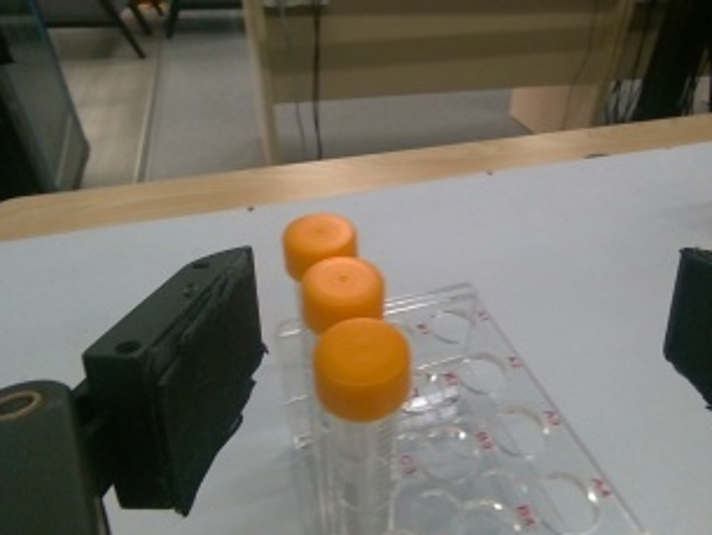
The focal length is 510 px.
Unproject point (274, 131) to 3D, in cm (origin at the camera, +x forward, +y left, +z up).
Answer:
(160.9, 24.8, 42.0)

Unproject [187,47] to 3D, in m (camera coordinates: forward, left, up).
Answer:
(3.203, 1.013, 1.340)

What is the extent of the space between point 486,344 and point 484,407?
0.027 metres

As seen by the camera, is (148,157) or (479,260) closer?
(479,260)

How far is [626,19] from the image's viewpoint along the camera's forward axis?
1.510m

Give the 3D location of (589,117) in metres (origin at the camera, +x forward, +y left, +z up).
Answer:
(1.703, -0.824, 0.527)

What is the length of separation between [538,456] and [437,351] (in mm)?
48

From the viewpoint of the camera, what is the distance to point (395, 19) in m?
1.416

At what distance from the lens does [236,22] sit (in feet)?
12.342

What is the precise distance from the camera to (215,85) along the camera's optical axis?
266.1cm

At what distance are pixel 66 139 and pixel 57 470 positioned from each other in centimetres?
179.9

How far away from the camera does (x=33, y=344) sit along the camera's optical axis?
0.918 feet

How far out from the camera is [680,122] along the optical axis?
0.566 metres

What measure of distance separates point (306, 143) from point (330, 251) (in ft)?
5.373

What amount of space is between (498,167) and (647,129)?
220 millimetres

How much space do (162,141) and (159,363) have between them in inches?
87.95

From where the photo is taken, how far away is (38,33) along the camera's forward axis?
1.511m

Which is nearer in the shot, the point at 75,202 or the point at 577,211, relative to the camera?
the point at 577,211

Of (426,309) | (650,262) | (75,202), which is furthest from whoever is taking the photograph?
(75,202)

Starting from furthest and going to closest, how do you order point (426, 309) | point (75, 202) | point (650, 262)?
point (75, 202)
point (650, 262)
point (426, 309)

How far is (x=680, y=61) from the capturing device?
1270 mm

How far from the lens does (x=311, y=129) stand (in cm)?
172.1

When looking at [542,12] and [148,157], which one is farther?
[148,157]
